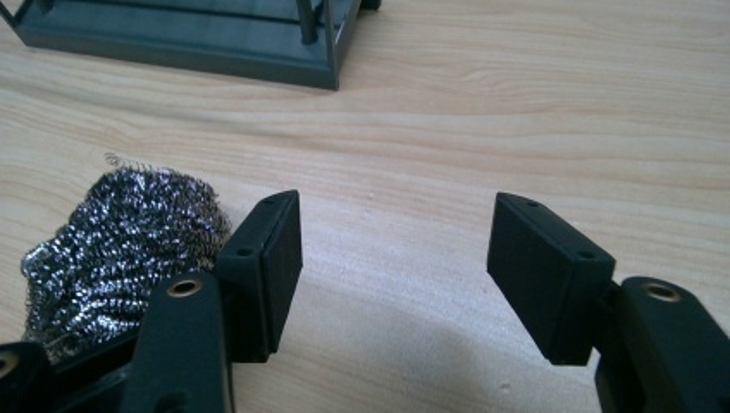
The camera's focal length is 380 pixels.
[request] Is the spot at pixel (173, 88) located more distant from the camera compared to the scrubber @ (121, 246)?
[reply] yes
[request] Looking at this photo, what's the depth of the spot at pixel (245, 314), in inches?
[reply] 3
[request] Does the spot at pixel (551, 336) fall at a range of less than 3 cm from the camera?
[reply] no
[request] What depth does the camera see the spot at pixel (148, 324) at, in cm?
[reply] 6
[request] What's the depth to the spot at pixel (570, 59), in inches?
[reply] 8
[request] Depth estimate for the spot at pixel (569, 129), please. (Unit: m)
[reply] 0.18
